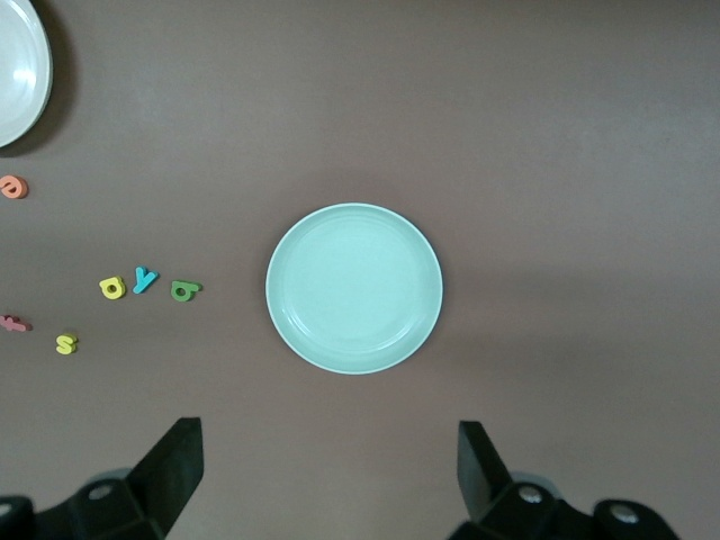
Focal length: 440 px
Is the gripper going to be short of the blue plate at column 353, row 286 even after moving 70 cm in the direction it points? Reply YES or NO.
NO
